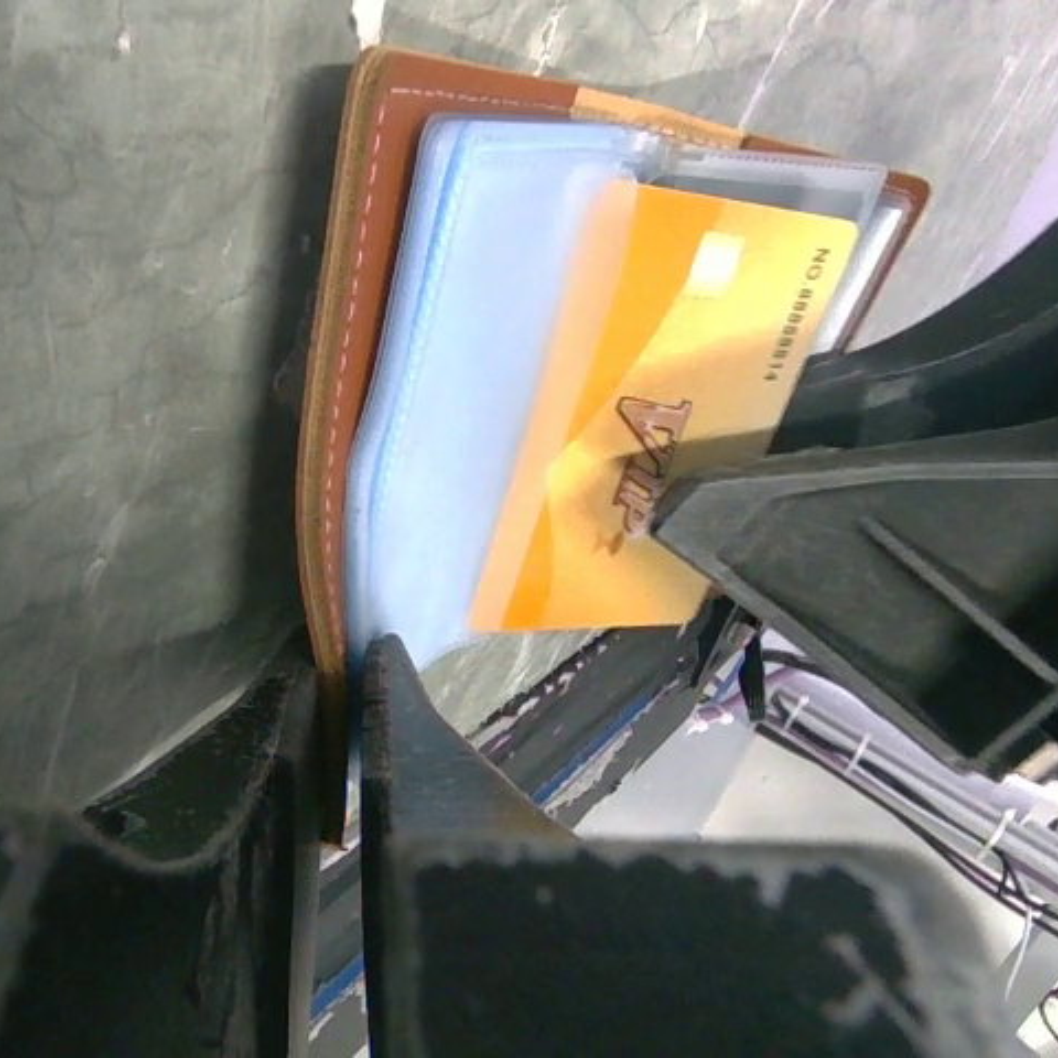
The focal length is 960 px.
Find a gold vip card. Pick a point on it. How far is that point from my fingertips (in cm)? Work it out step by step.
Where the fingertips would meet: pixel (350, 647), depth ≈ 14.9 cm
Gold vip card: pixel (706, 274), depth ≈ 15.9 cm
Forward = object depth - fingertip depth = 15.9 - 14.9 = 1.0 cm
Right of the fingertips ≈ 5.9 cm
Down from the fingertips ≈ -6.1 cm
Straight-line distance = √(forward² + right² + down²) = √(1.0² + 5.9² + (-6.1)²) = 8.5 cm
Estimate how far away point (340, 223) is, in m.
0.110
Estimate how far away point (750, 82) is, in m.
0.187
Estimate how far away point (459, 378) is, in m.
0.138
